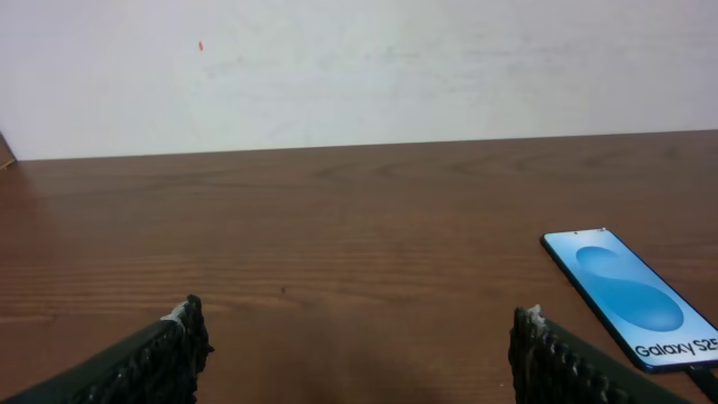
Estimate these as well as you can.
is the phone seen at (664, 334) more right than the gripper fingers yes
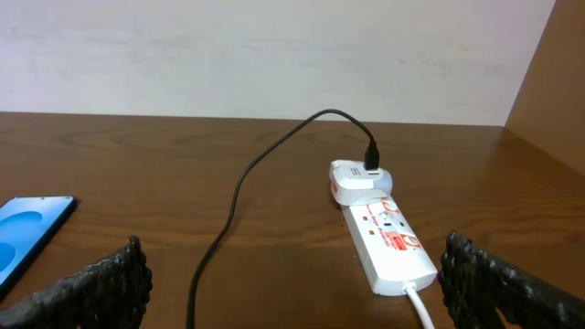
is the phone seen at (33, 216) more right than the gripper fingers no
